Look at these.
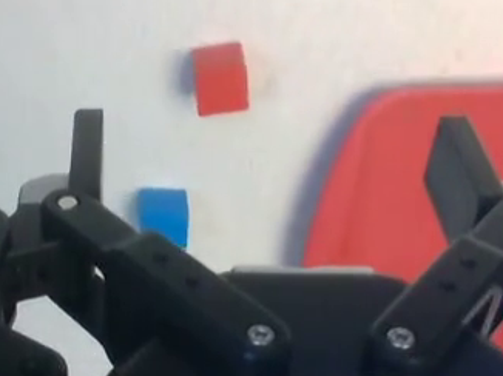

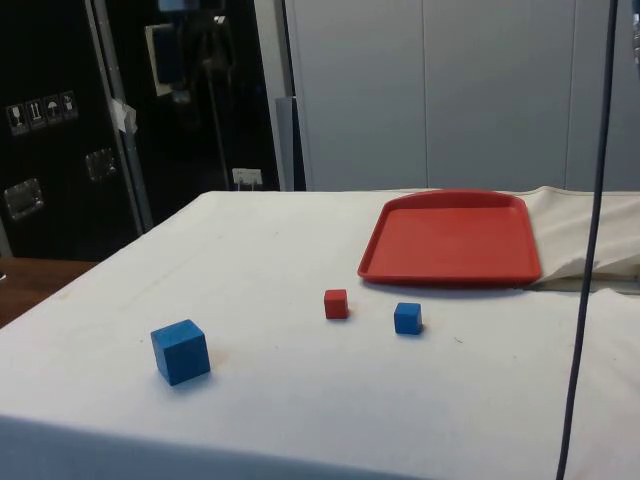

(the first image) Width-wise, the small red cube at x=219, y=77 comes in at 2.9 centimeters.
